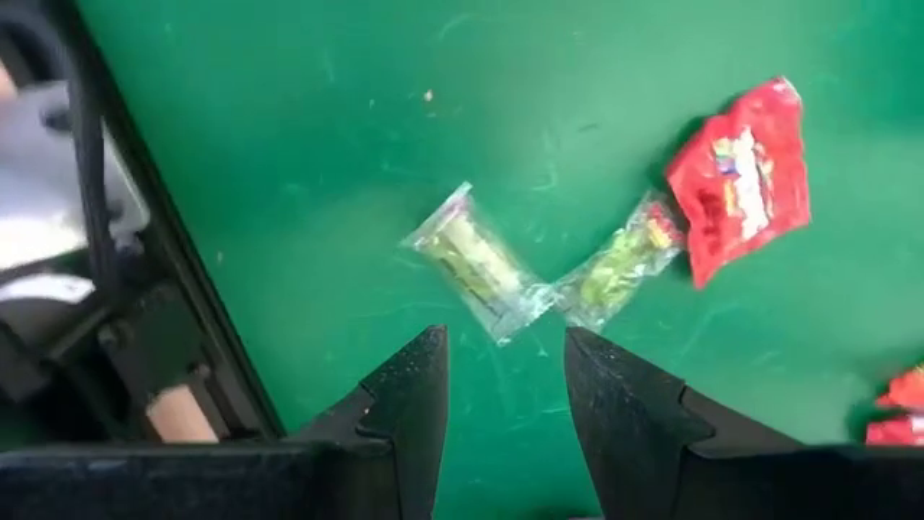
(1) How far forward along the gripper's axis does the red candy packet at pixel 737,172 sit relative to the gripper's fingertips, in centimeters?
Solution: It's 12 cm.
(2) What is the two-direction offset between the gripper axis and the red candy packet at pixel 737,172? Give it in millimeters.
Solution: It's 112 mm right and 23 mm up in the gripper's frame.
